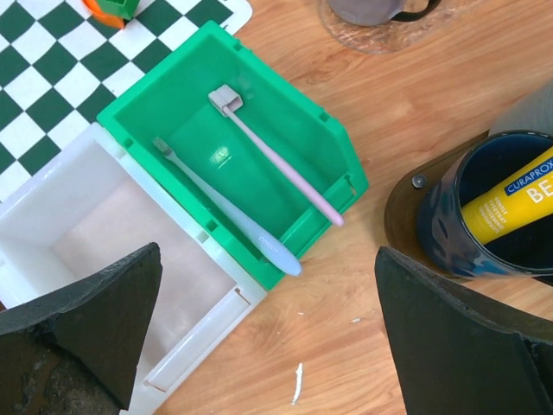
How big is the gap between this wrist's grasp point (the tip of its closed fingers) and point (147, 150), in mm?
160

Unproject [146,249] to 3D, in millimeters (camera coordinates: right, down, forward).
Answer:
(-47, 15, 133)

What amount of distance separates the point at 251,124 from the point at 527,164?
222 mm

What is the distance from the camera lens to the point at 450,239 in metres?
0.24

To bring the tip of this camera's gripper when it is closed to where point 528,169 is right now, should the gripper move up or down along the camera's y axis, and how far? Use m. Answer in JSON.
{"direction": "up", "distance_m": 0.042}

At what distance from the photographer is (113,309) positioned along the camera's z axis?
4.01 inches

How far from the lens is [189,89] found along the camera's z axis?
32.2cm

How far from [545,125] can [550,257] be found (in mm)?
86

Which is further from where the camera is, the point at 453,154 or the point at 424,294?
the point at 453,154

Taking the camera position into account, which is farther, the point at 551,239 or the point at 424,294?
the point at 551,239

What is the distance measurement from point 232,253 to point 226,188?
100mm

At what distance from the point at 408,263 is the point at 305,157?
0.748ft

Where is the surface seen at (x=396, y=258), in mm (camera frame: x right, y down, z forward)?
(41, 18, 128)

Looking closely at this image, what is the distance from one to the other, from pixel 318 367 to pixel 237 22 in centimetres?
34.2

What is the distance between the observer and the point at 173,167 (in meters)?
0.33

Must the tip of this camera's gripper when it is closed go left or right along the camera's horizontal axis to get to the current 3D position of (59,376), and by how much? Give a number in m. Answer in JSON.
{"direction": "left", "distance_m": 0.041}

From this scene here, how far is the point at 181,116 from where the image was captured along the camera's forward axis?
0.34 metres

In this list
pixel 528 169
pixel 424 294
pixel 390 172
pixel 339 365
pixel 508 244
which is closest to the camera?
pixel 424 294

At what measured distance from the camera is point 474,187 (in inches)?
10.51

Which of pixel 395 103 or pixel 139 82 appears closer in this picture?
pixel 139 82

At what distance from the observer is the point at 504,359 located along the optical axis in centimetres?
6.9

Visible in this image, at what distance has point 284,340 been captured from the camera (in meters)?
0.31

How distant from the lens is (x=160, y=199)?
262 mm

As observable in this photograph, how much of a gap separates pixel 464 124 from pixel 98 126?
1.051ft

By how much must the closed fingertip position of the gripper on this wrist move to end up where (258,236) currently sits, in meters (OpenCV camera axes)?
(-0.010, 0.003, 0.129)

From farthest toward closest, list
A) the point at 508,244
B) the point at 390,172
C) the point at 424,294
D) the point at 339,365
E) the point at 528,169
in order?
the point at 390,172 → the point at 339,365 → the point at 508,244 → the point at 528,169 → the point at 424,294

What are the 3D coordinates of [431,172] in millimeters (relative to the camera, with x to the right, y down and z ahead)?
(130, -29, 315)
